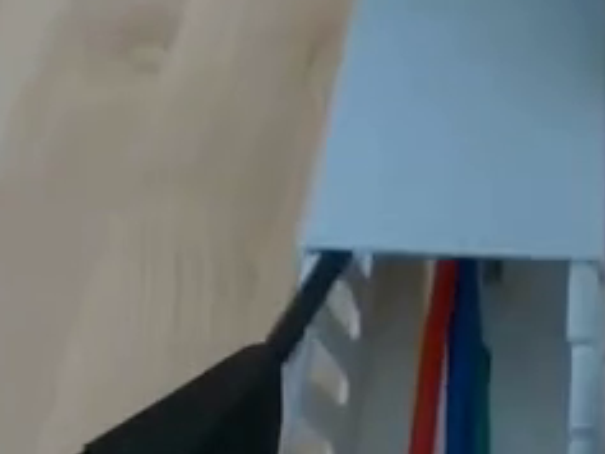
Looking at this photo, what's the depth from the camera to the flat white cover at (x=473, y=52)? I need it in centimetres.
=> I'd estimate 14.3 centimetres.
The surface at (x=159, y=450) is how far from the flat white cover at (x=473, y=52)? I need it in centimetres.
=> About 9.4 centimetres, straight-line.
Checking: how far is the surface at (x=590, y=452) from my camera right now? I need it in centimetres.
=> Approximately 11.8 centimetres.
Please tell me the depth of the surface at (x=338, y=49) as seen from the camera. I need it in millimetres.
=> Its depth is about 224 millimetres.
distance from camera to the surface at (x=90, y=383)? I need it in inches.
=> I'd say 7.5 inches.
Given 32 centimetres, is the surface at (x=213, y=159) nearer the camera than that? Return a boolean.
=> true
